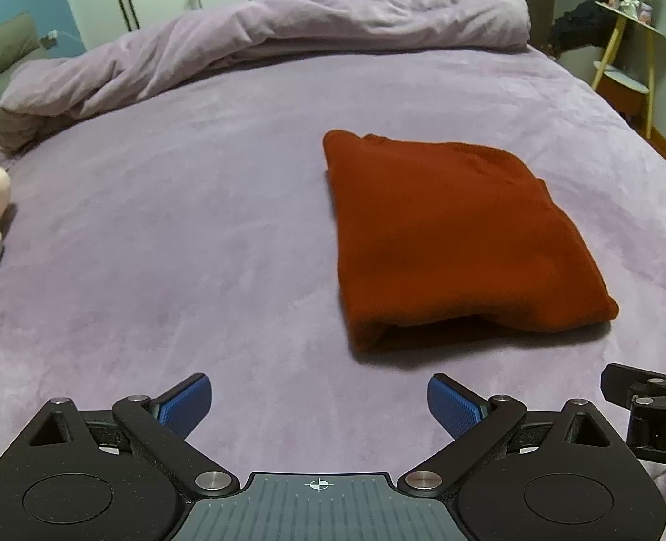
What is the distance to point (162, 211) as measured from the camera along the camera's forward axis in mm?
414

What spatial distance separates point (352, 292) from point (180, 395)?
0.166m

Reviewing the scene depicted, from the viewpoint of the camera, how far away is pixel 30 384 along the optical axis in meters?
0.261

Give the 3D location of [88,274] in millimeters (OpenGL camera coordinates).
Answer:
(-297, 0, -359)

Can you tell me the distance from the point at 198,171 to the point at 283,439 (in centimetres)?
38.1

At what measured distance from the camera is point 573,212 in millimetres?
338

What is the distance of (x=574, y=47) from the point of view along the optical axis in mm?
1529

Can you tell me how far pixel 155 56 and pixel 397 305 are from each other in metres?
0.894

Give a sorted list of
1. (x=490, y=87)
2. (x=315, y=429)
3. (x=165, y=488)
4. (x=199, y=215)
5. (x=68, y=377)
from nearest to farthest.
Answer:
(x=165, y=488), (x=315, y=429), (x=68, y=377), (x=199, y=215), (x=490, y=87)

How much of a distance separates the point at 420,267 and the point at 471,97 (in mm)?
445

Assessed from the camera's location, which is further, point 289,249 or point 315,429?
point 289,249

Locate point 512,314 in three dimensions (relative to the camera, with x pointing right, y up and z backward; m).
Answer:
(0.132, -0.030, -0.236)

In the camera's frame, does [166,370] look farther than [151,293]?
No

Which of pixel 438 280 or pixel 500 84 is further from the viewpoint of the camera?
pixel 500 84

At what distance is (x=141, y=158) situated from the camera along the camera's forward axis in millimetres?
520

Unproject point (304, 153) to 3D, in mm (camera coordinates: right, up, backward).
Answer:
(-37, 155, -453)

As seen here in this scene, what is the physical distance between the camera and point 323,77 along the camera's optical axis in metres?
0.635

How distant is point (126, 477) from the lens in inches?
2.20

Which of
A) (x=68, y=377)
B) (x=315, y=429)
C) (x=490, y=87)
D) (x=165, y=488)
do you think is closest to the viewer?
(x=165, y=488)

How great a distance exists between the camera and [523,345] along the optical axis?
0.807 feet

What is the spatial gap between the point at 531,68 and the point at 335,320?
76.8cm

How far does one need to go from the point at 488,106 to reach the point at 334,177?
35.6 cm

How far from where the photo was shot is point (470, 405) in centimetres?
9.9
